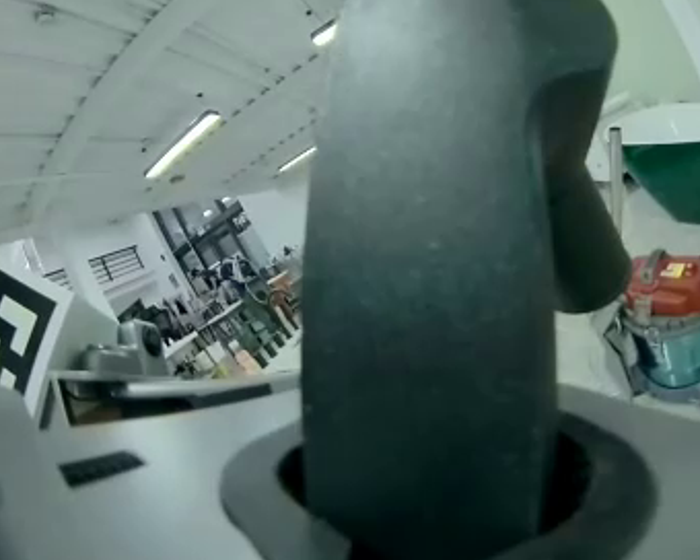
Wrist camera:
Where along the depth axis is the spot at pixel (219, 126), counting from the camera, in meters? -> Approx. 3.701 m.
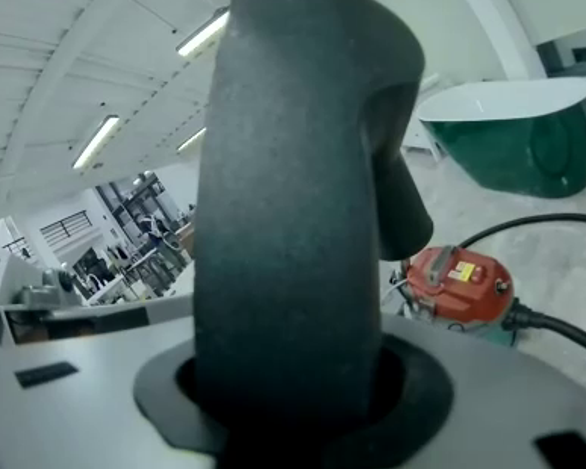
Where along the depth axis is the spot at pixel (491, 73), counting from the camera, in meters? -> Approx. 1.175 m.
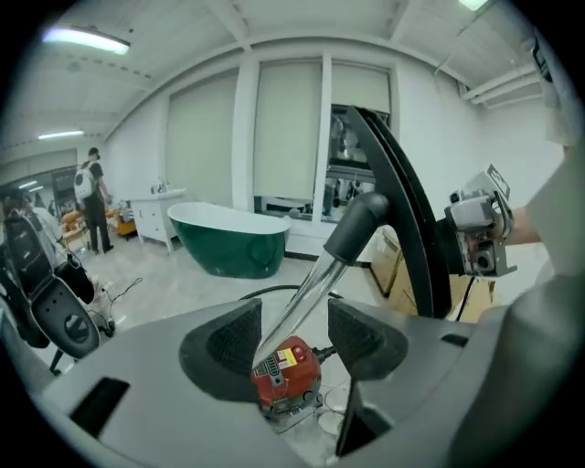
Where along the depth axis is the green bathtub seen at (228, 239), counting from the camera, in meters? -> Approx. 1.052 m.
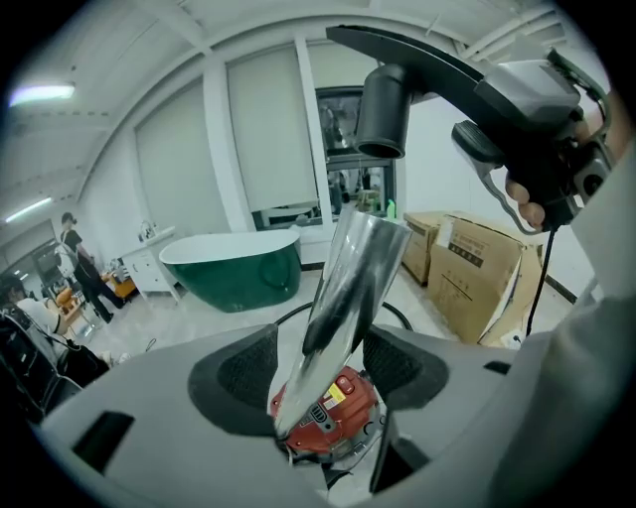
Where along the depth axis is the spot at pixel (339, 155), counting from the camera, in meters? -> Approx. 1.391 m.
